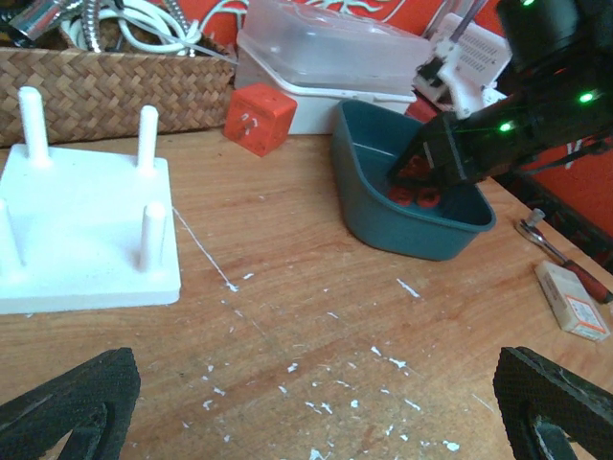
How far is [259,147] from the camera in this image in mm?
442

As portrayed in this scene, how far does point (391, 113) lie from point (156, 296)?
0.41 metres

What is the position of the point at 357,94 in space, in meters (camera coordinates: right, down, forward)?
(0.062, -0.194, 0.517)

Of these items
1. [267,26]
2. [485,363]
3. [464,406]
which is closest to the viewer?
[464,406]

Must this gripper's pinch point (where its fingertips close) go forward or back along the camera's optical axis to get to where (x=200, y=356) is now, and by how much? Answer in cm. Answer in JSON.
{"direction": "forward", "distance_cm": 15.0}

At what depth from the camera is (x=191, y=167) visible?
1.273ft

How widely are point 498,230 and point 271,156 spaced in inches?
12.99

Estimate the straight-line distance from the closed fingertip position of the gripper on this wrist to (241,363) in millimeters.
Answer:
171

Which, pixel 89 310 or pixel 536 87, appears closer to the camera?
pixel 89 310

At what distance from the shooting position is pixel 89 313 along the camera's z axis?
24.0 centimetres

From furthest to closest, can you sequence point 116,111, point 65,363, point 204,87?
point 204,87 → point 116,111 → point 65,363

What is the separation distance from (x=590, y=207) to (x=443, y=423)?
553 mm

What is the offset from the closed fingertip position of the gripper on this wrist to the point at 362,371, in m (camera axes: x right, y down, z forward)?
(0.036, 0.069, 0.184)

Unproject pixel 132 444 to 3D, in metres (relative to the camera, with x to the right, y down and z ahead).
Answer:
(-0.096, 0.112, 0.197)

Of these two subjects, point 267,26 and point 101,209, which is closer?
point 101,209

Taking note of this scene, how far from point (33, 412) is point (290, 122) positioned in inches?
17.35

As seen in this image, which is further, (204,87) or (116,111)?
(204,87)

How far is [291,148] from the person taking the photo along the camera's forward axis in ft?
1.61

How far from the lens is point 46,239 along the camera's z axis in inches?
9.90

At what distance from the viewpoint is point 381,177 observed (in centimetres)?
51.0

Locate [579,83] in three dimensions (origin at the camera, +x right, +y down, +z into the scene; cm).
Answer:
(19.5, -11.0, 27.0)

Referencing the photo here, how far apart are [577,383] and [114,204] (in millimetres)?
310

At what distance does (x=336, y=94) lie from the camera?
491mm

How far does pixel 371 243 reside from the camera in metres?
0.39

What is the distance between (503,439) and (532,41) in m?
0.30

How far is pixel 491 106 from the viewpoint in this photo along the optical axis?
324 mm

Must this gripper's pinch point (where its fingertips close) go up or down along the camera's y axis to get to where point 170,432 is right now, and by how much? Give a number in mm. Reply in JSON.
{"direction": "down", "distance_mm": 77}
